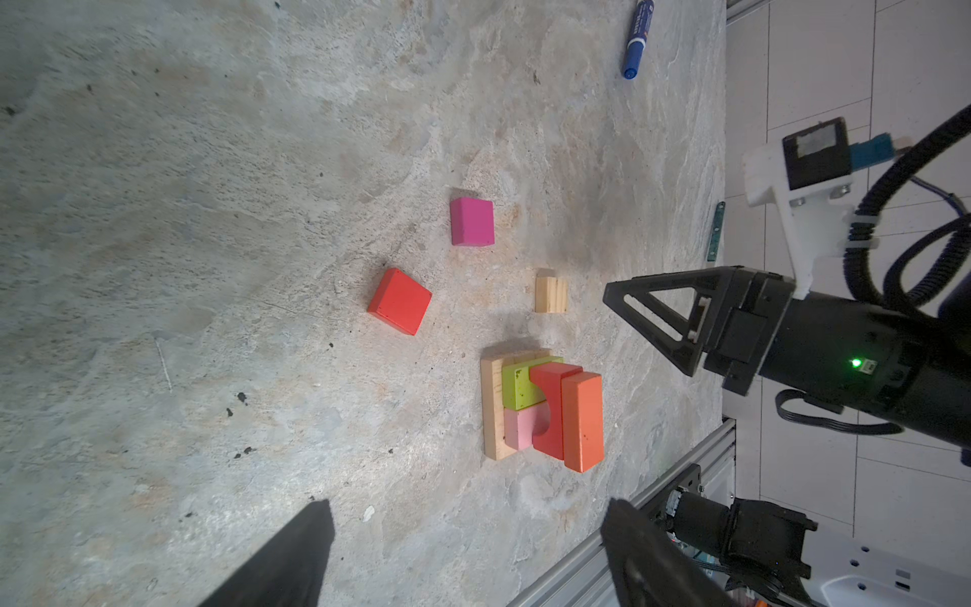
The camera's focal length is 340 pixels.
Prompt: Were the small tan block located at 551,287 and the red cube located at 399,304 swapped, would the camera then see the red cube located at 399,304 to the right or left of the small tan block located at 551,287?
Response: right

Prompt: If the red cube located at 399,304 were pulled directly toward the small tan block located at 551,287, would it move to the right or left in the image?
Response: right

